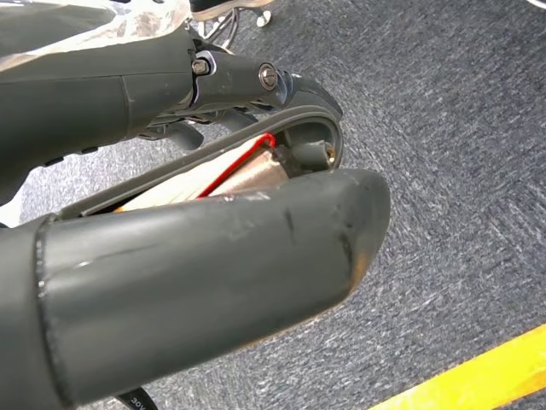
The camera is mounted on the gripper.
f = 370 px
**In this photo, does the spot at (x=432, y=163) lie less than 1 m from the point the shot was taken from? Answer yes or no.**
Yes.

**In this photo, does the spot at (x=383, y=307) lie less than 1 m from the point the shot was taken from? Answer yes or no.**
Yes.

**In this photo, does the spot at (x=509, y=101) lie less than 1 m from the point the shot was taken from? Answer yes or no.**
Yes.

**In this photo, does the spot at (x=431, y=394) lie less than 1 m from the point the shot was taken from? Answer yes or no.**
Yes.

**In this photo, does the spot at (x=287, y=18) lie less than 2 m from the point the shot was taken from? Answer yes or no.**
Yes.

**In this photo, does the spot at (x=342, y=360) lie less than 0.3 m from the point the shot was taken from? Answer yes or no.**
No.

